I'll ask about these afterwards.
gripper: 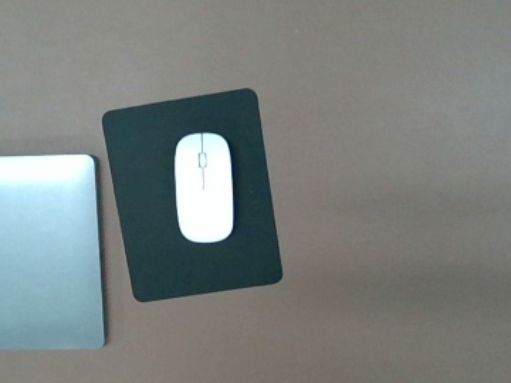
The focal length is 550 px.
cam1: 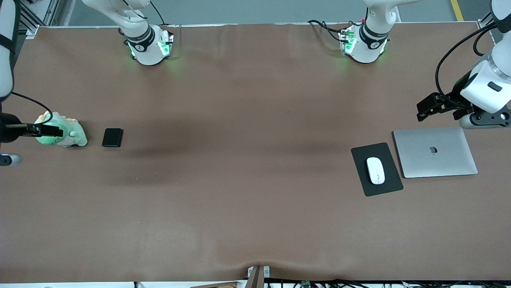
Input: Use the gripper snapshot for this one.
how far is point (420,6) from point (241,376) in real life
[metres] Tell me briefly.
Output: It's about 0.433 m.
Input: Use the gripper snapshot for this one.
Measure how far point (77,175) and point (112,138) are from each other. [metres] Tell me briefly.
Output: Around 0.053 m.
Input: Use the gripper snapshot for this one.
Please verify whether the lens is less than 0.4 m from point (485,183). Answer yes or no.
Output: No.
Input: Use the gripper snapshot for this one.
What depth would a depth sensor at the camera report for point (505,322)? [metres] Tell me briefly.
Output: The camera is 0.609 m from point (505,322).
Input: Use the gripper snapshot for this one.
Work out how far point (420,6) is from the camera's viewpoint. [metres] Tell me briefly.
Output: Roughly 0.578 m.
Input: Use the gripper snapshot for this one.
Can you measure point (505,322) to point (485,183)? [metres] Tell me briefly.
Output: Estimated: 0.155 m.
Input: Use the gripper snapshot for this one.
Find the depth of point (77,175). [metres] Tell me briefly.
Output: 0.563 m or so.
